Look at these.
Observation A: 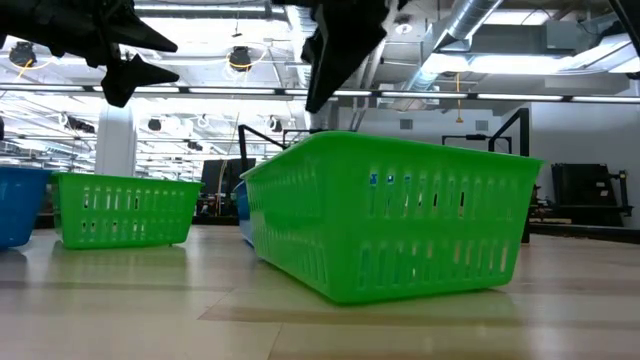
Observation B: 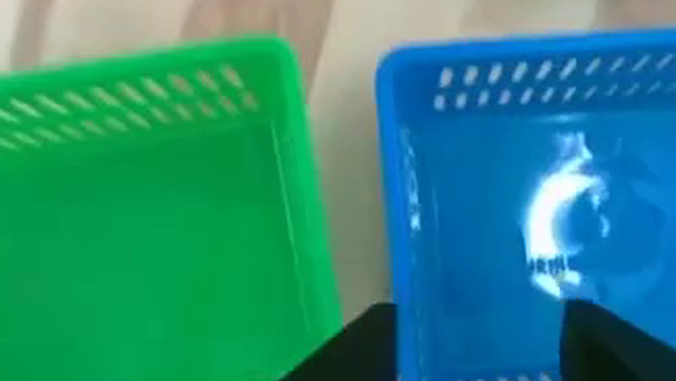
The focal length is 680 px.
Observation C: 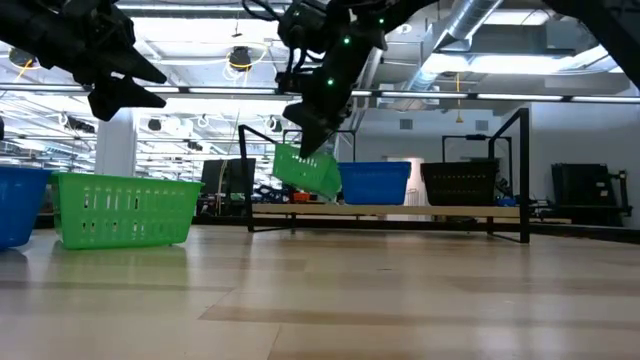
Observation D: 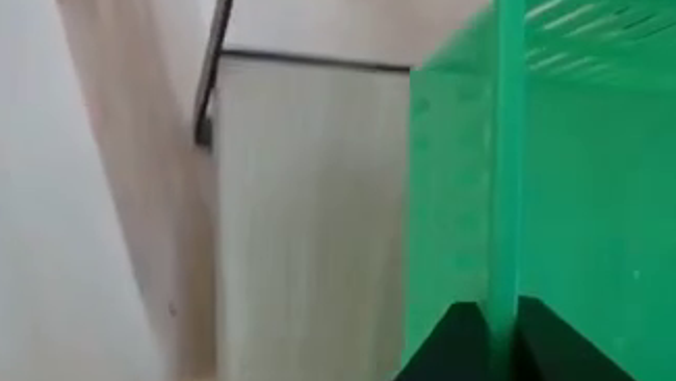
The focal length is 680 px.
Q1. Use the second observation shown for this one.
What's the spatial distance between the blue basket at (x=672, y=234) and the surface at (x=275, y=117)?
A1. 14.8 cm.

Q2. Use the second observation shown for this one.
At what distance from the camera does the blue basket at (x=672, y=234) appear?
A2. 23.1 cm.

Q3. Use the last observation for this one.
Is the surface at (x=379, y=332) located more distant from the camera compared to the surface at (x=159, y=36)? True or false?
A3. False.

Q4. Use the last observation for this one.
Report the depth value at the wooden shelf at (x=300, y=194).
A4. 19.8 cm.

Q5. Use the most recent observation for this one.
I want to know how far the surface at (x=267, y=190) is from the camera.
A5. 19.5 cm.

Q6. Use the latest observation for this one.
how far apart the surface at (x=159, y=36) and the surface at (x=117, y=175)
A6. 5.3 cm.

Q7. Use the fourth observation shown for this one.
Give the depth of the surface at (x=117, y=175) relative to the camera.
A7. 22.9 cm.

